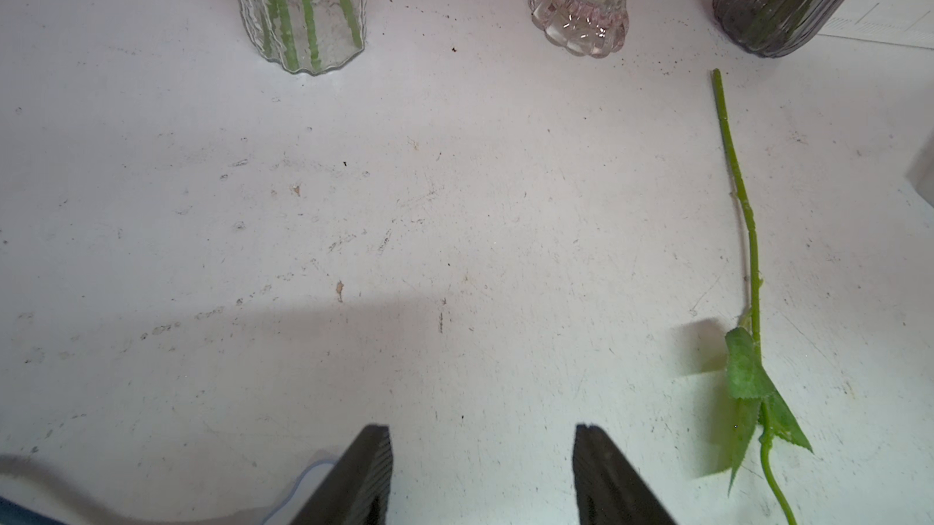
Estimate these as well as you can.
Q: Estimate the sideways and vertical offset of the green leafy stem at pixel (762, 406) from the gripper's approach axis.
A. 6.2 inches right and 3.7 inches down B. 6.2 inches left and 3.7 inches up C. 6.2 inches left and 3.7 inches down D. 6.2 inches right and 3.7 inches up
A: A
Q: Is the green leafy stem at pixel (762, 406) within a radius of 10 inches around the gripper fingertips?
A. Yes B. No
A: A
